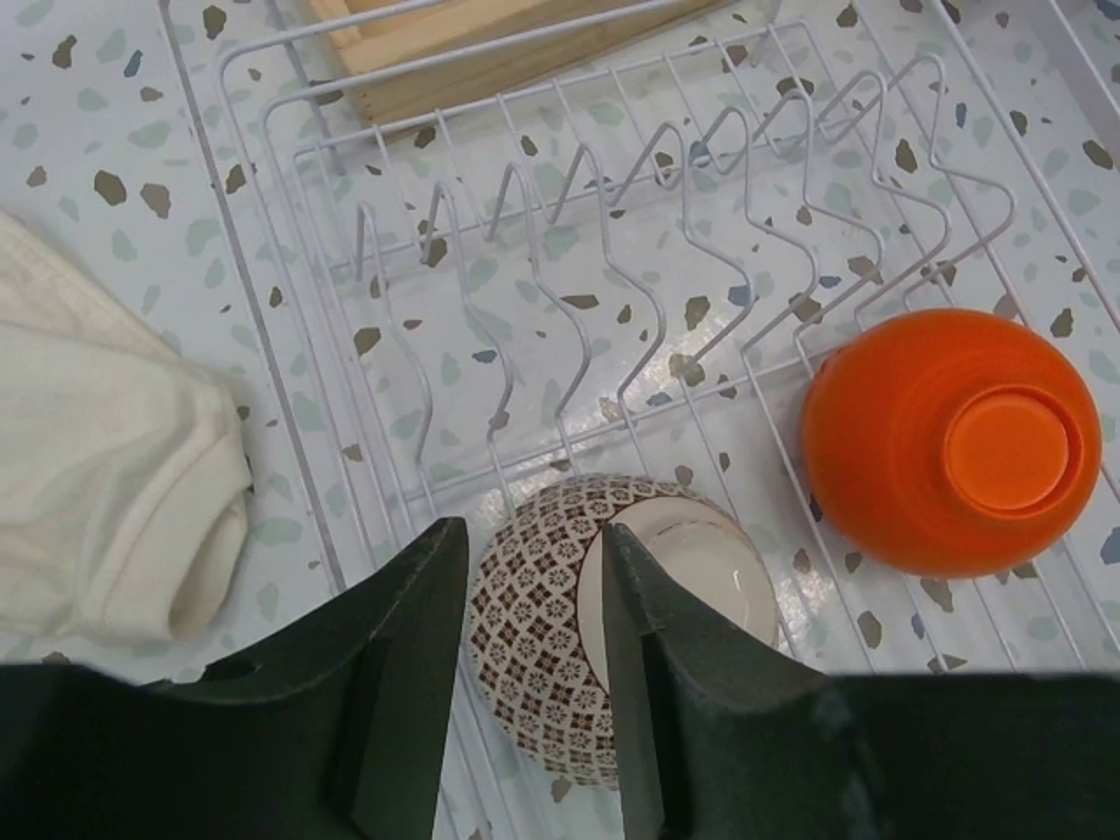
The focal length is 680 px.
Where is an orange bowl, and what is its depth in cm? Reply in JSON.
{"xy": [951, 429], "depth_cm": 23.5}
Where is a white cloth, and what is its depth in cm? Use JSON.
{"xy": [126, 480], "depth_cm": 26.3}
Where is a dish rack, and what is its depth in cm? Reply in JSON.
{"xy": [601, 270], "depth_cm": 33.8}
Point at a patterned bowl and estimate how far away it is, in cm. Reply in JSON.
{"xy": [538, 648], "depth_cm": 21.0}
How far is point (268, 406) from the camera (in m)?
0.31
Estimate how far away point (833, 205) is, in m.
0.36
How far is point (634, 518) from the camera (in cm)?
22.1
